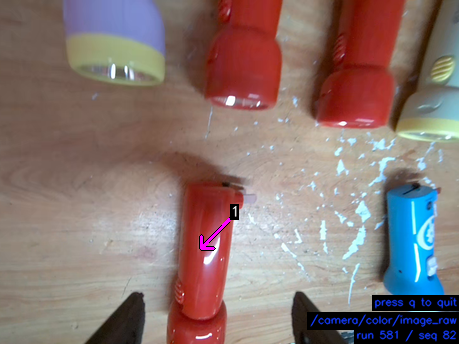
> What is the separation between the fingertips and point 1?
44 millimetres
